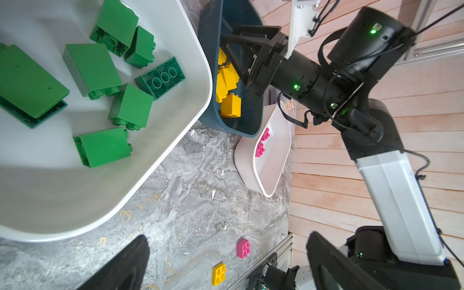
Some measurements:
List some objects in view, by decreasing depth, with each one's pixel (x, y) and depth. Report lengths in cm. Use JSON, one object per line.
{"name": "white plastic bin", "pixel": [262, 174], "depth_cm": 47.9}
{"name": "pink toy brick", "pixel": [260, 149], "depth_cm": 45.3}
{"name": "yellow toy brick", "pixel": [219, 271], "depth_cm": 35.1}
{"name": "yellow toy brick", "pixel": [230, 106], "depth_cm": 33.6}
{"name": "yellow toy brick", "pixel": [221, 91], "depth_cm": 30.6}
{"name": "dark blue plastic bin", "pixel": [218, 18], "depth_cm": 25.0}
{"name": "green toy brick", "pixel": [156, 82], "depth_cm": 22.1}
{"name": "green toy brick", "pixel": [140, 54], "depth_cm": 19.0}
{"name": "green toy brick", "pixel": [130, 108], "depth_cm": 18.4}
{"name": "green toy brick", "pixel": [115, 26], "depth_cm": 17.2}
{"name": "green toy brick", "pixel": [95, 149], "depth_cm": 16.1}
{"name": "green toy brick", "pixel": [91, 66], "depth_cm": 15.7}
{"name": "white plastic bin", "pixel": [47, 193], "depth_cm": 15.6}

